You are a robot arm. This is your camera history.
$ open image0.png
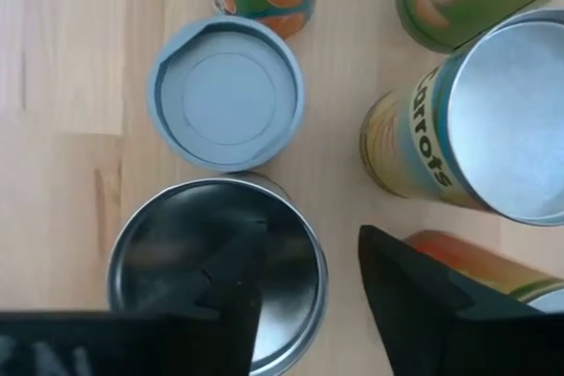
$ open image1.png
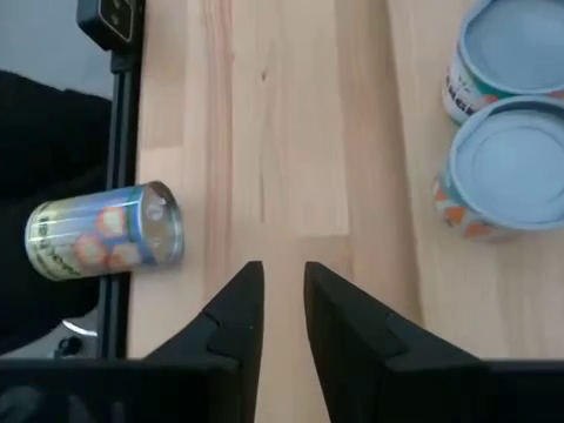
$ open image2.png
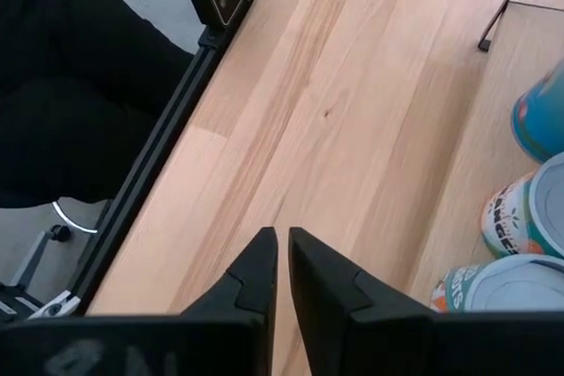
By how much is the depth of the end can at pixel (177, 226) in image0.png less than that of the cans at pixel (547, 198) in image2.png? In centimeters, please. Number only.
6.3

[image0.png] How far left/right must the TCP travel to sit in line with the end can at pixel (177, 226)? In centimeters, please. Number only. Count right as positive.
-4.4

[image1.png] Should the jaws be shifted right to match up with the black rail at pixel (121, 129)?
no

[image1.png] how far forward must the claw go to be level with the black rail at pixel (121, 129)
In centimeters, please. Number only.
27.4

